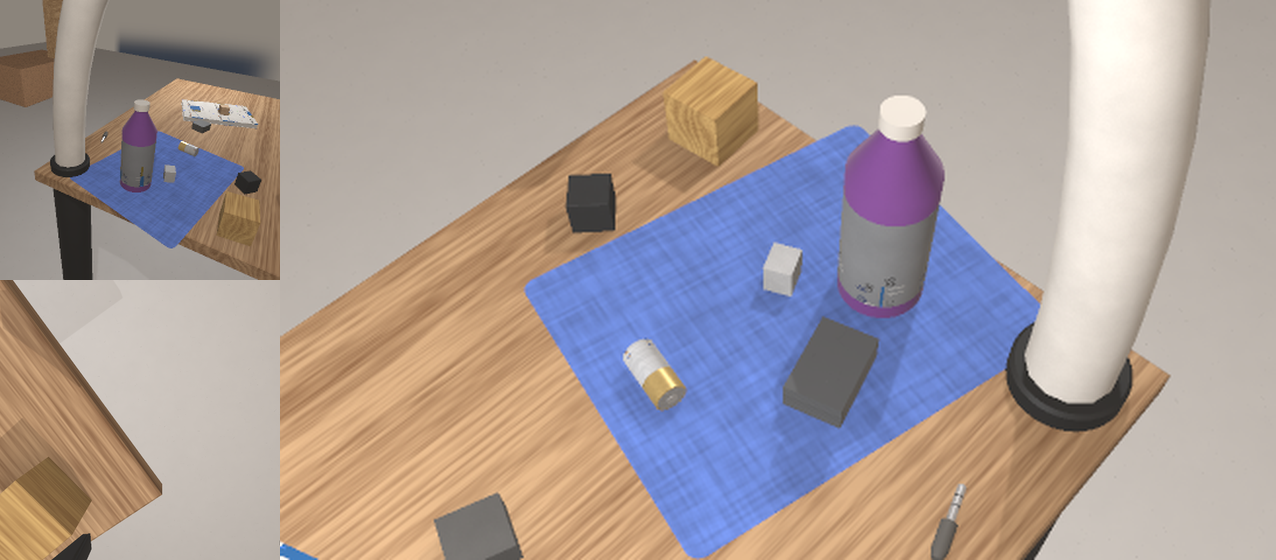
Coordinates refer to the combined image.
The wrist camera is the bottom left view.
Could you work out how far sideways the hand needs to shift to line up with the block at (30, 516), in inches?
4.4 in left or so.
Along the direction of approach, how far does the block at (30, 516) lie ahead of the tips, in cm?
That'd be 5.6 cm.
